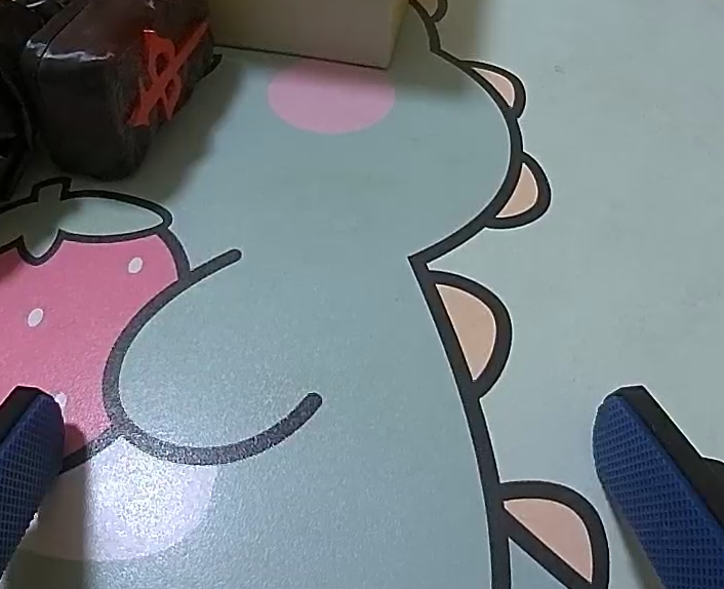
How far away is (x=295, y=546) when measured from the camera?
105 mm

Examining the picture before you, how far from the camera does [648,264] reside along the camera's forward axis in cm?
14.3

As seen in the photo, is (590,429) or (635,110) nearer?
(590,429)

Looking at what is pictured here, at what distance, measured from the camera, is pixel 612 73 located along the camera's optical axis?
0.183 m

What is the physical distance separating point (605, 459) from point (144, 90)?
13.5cm

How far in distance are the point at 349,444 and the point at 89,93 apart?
0.099 meters

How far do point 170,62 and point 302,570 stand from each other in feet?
0.421

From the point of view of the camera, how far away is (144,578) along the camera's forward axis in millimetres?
100

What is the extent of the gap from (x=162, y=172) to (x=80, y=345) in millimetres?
54

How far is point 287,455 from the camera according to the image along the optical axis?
11.5cm

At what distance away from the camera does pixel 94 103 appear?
138 millimetres

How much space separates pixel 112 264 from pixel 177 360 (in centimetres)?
3.2

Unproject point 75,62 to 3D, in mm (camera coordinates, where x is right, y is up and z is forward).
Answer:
(-67, 53, 131)

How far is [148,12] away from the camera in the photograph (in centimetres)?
14.5

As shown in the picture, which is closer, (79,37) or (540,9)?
(79,37)

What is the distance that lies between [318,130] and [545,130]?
0.204 feet

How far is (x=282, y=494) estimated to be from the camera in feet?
0.362

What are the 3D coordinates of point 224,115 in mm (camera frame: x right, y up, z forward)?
(-39, 50, 172)

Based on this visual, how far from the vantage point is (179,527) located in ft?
0.347

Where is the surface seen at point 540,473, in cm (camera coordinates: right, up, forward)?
(3.4, -3.5, 11.6)

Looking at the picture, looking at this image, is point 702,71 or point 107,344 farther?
point 702,71
